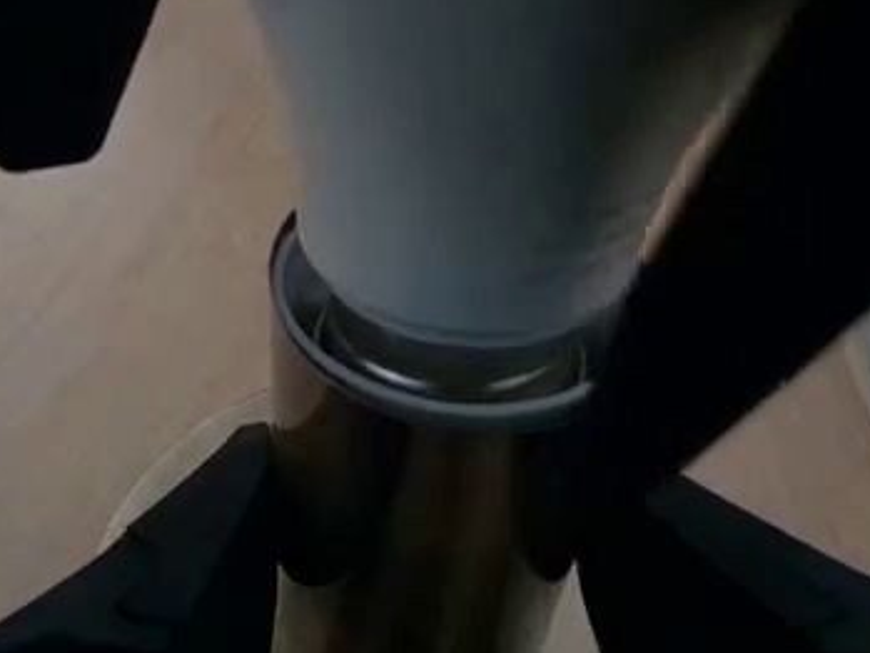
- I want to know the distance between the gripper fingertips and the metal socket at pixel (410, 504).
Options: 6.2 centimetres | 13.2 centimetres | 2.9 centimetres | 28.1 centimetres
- 2.9 centimetres
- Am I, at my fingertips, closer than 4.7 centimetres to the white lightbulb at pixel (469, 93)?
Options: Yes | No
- No
